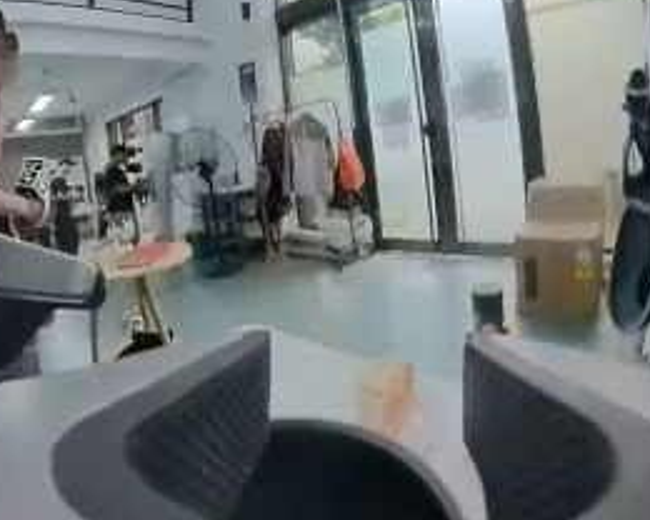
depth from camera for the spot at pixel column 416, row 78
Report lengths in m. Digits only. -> 2.91
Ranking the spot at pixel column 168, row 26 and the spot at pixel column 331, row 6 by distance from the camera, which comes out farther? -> spot at pixel column 168, row 26
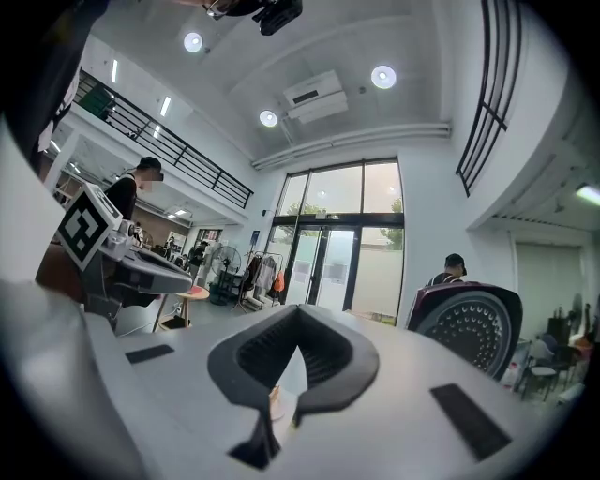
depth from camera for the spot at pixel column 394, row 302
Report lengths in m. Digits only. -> 2.19
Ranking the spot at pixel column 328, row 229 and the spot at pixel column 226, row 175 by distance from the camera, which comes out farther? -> spot at pixel column 226, row 175
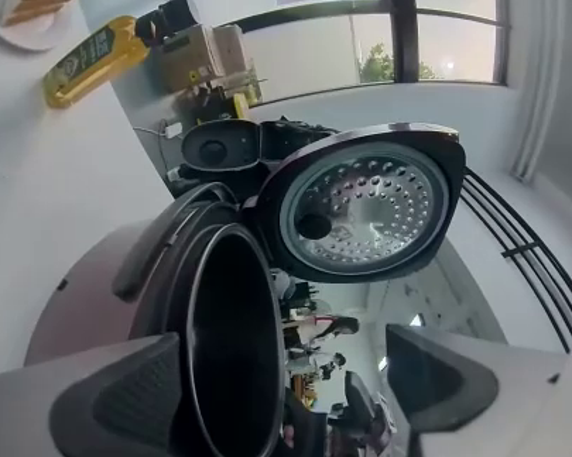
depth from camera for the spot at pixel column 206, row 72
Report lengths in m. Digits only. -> 1.50
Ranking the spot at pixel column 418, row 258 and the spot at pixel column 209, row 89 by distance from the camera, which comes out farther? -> spot at pixel column 209, row 89
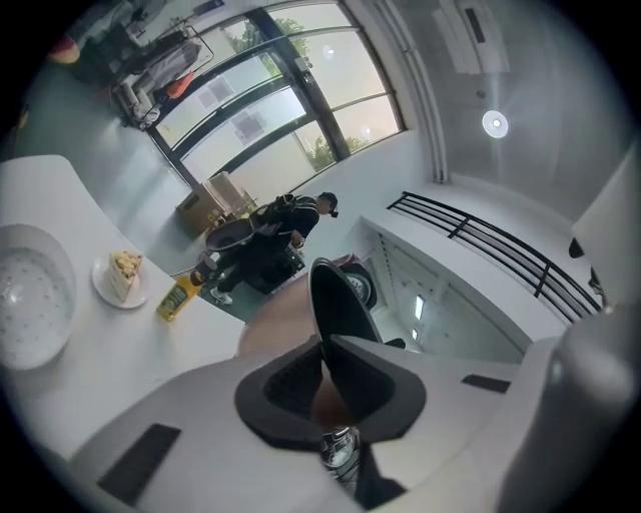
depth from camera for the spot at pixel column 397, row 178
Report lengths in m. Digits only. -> 2.96
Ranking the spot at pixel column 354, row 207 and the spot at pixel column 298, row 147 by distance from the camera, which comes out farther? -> spot at pixel column 354, row 207
